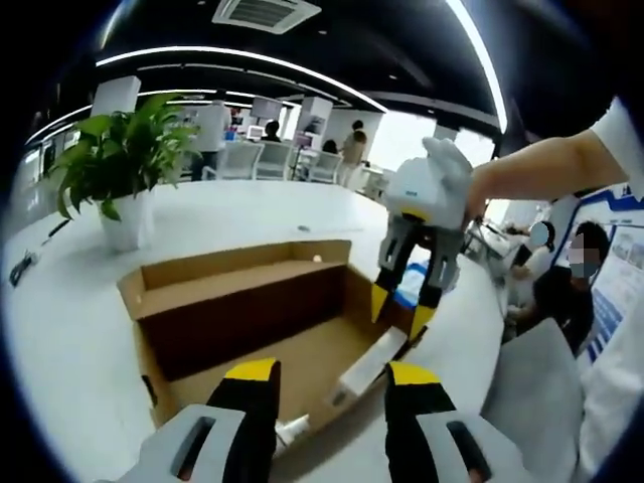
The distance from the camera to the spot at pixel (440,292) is 20.0 cm.
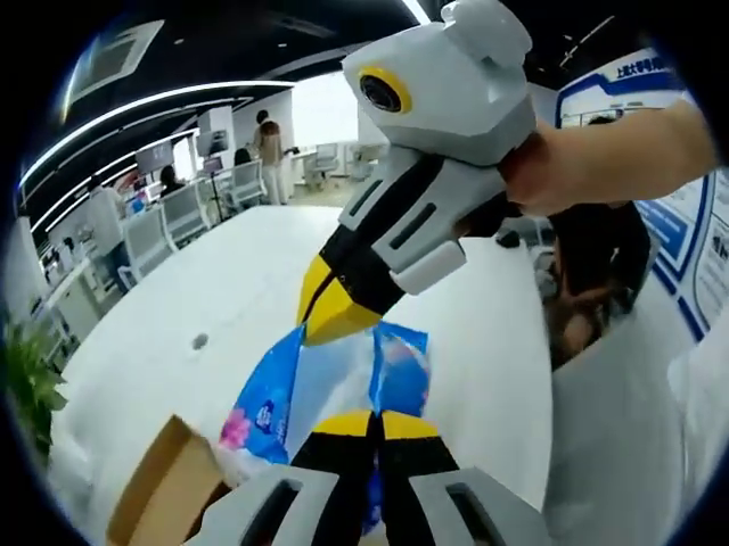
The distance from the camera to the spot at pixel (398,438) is 7.8 cm.
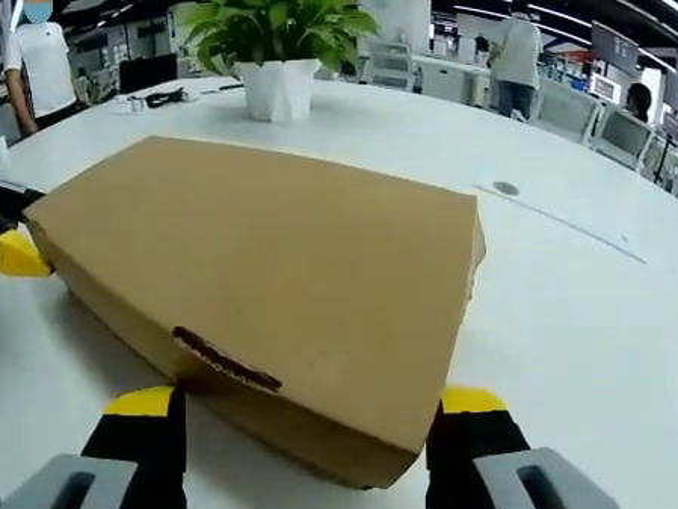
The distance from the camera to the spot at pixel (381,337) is 9.4 cm.
